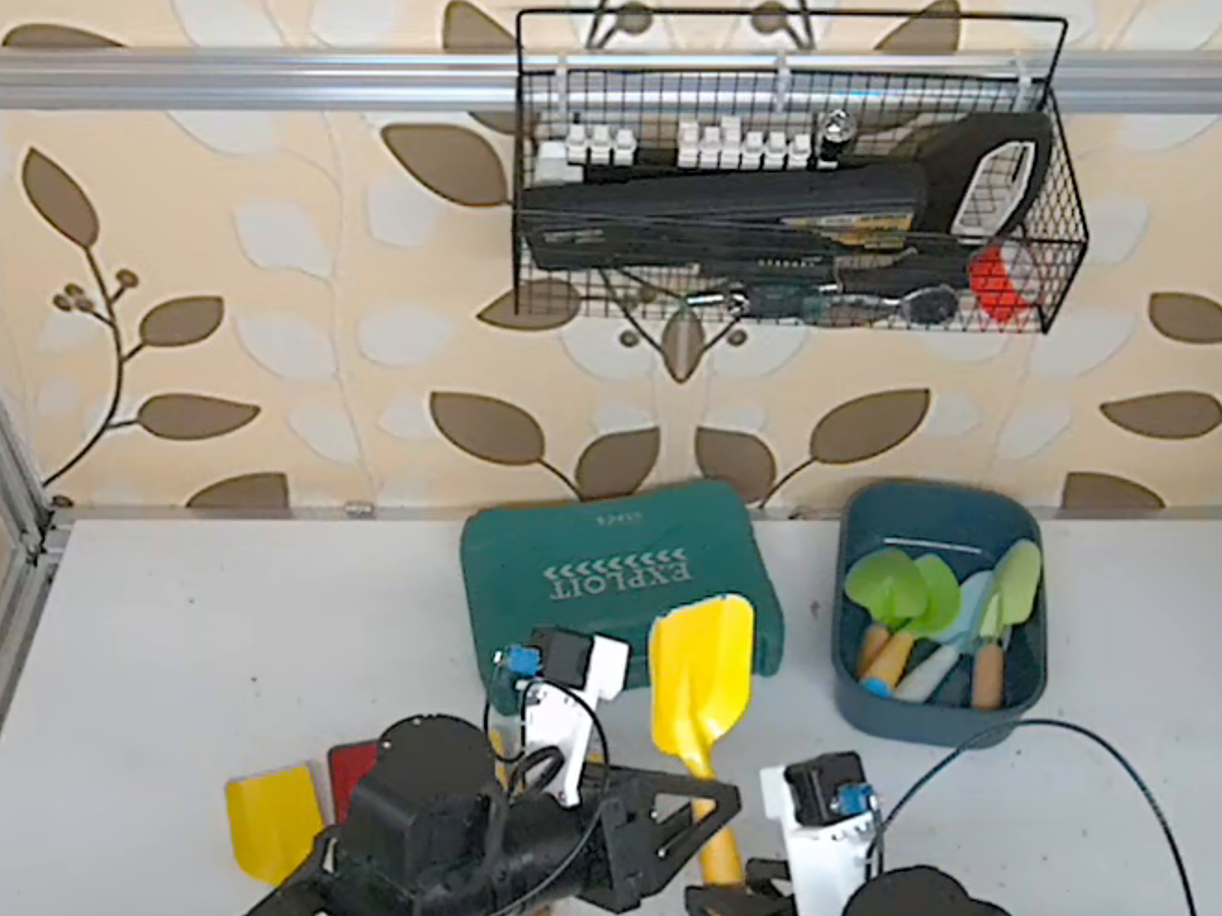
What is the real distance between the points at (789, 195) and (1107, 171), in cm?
32.8
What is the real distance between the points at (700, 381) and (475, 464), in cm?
21.6
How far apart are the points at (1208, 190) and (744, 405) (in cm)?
38.7
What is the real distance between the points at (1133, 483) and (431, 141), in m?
0.696
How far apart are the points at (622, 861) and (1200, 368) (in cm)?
74.8
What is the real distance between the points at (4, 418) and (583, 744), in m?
0.745
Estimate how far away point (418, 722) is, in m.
0.647
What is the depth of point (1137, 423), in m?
1.186
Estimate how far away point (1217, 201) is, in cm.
102.0
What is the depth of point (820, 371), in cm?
114.4
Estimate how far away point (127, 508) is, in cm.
126.1
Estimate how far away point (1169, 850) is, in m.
0.643
